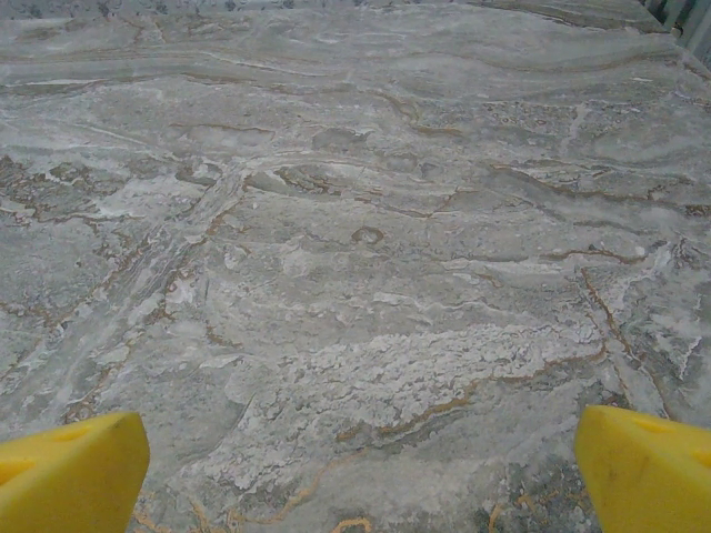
How far from the camera would you say point x=187, y=203 is?
Answer: Depth: 22.4 centimetres.
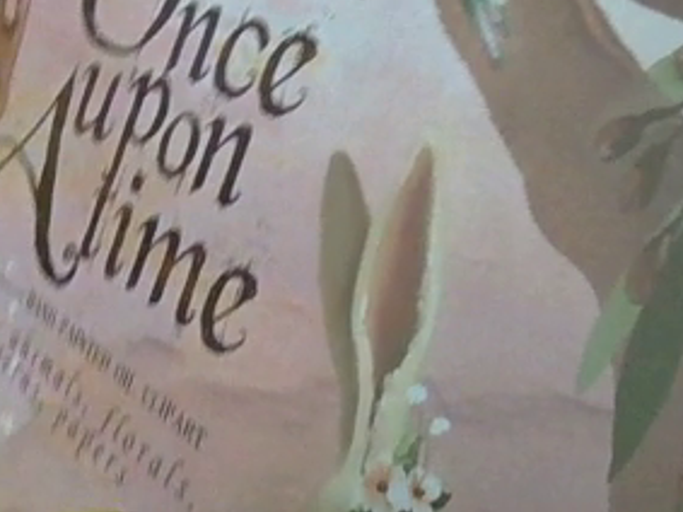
How far from the camera would you say point x=674, y=83 is?
Answer: Depth: 8.4 centimetres.
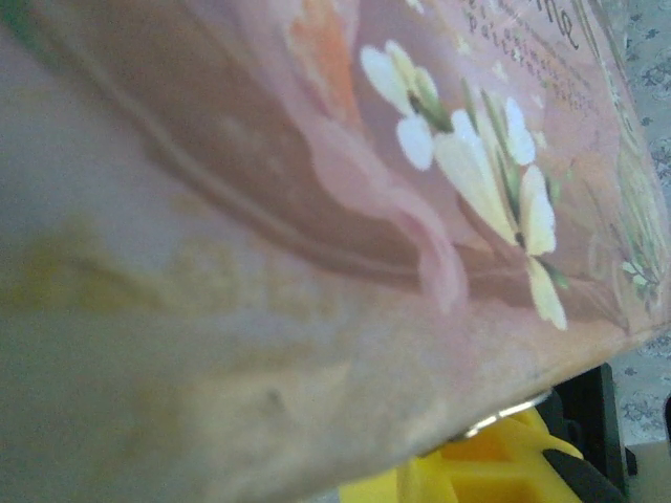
How far from the camera would you say point x=66, y=347 is?
Answer: Depth: 3.1 centimetres.
